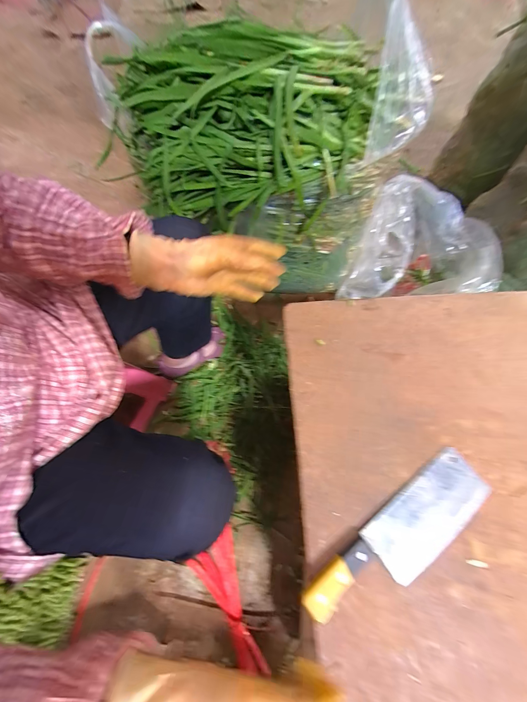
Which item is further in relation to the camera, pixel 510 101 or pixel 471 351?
pixel 510 101

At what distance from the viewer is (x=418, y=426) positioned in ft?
1.227

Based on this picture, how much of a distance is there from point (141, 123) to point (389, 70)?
0.397 metres

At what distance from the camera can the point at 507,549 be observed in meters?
0.318

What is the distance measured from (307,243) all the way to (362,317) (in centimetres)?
26.4

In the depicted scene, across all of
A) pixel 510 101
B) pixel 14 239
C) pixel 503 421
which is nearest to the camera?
pixel 14 239

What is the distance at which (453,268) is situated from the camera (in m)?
0.763

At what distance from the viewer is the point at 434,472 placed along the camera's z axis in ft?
1.139

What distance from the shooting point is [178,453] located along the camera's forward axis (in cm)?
32.1

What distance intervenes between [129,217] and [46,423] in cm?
25.7

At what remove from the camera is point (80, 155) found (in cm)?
108.3

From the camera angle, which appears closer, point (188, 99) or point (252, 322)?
point (188, 99)

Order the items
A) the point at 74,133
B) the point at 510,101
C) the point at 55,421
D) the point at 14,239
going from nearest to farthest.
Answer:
the point at 14,239, the point at 55,421, the point at 510,101, the point at 74,133

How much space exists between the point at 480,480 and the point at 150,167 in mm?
679

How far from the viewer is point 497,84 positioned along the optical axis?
2.361 ft

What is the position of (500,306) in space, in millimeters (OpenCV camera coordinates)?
(413, -76, 453)

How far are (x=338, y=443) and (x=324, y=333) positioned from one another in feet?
0.573

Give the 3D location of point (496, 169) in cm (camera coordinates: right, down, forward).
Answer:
(70.0, -54.4, 78.9)

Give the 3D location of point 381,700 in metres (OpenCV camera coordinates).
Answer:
(0.124, 0.369, 0.268)

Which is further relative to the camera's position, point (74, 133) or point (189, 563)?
point (74, 133)

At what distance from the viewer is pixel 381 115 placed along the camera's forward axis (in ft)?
1.354

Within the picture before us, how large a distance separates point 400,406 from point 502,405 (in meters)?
0.149

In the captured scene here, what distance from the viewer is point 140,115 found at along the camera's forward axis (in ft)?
1.424
